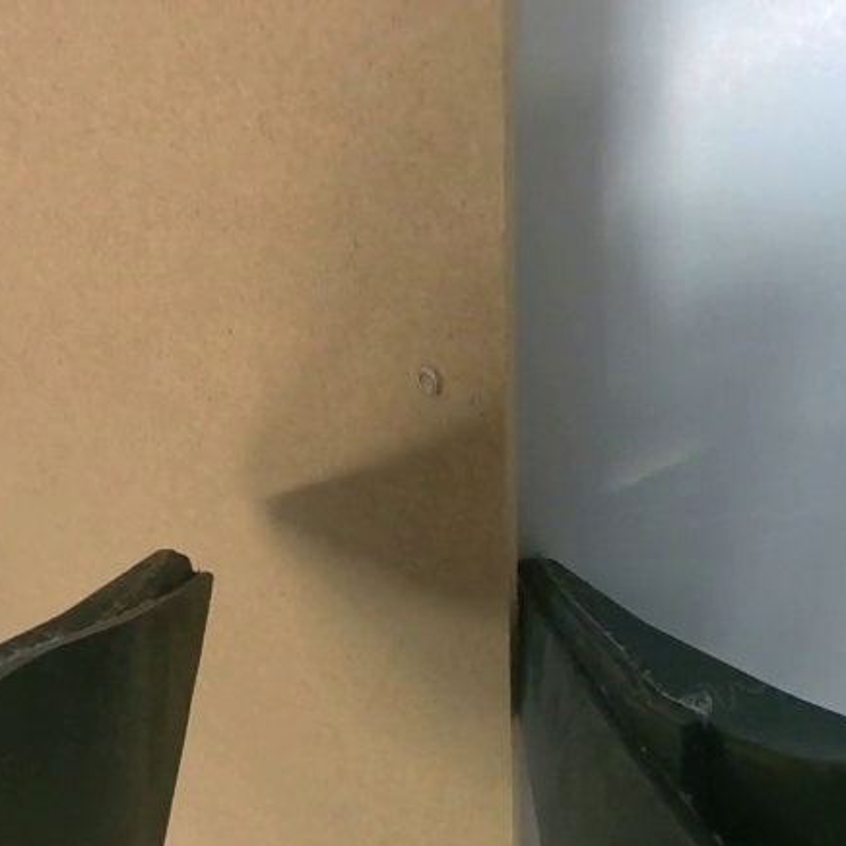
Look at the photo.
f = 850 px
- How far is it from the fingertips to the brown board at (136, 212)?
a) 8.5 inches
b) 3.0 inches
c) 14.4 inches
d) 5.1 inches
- b
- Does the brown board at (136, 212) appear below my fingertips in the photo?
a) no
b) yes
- a
